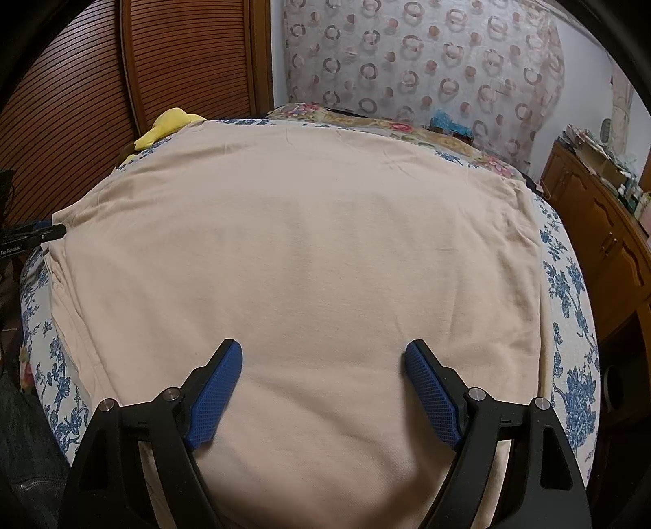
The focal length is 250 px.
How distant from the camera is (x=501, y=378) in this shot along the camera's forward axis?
0.120 metres

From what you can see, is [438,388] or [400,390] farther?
[400,390]

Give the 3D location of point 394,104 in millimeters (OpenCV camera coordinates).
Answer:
(529, -1317, 1552)

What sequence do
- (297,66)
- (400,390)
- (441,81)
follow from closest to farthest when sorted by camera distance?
1. (400,390)
2. (441,81)
3. (297,66)

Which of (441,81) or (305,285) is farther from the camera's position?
(441,81)

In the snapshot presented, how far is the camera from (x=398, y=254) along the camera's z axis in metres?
0.191

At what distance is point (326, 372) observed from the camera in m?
0.129

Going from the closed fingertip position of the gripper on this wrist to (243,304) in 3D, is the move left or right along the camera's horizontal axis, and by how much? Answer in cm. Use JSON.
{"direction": "left", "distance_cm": 5.4}

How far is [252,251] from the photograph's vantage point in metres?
0.189

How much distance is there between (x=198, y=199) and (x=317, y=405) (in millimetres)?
229

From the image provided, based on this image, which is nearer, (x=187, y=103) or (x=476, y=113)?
(x=187, y=103)

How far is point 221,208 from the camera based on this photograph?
0.736ft

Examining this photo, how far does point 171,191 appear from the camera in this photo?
251mm

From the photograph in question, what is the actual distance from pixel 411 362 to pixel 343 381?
3.7 cm

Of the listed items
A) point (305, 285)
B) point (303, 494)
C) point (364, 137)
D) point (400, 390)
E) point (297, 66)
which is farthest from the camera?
point (297, 66)

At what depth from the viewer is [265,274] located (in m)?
0.175

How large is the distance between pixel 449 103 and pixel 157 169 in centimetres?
192.8

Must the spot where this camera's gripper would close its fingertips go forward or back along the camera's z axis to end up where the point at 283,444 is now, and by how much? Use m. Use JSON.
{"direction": "back", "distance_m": 0.026}

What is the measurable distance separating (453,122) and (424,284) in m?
1.897

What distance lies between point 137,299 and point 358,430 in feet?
0.581

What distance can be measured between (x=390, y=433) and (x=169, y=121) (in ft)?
2.848

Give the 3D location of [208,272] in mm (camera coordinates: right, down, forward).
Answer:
(-86, -3, 175)

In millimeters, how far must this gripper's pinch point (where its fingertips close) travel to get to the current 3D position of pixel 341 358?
13

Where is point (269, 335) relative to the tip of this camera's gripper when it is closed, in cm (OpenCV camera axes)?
(-3.4, -0.2, 1.5)

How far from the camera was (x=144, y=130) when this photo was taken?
2.151 ft

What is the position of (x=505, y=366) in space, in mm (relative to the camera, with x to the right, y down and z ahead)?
(116, 57, 124)

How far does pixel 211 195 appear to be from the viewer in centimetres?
23.9
